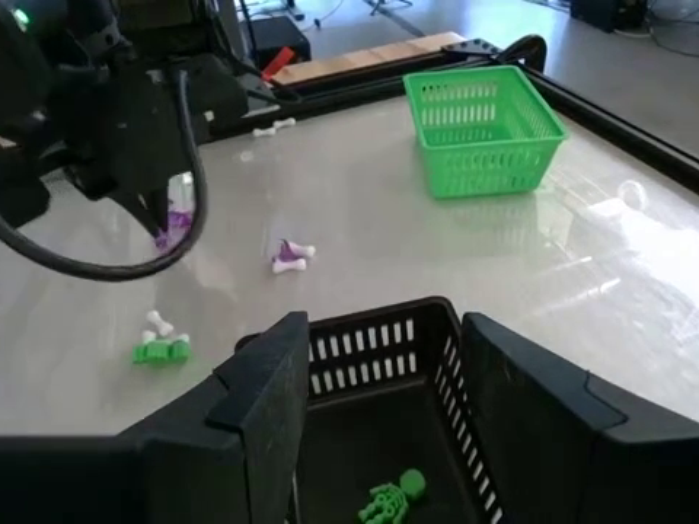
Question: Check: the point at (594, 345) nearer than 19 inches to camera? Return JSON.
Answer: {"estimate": true}

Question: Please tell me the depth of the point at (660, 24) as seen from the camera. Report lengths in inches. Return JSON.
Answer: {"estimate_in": 113.8}

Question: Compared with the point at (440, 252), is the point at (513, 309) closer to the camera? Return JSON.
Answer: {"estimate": true}

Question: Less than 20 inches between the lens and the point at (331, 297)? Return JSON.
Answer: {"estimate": true}

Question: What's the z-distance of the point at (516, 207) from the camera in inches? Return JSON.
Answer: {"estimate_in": 15.3}

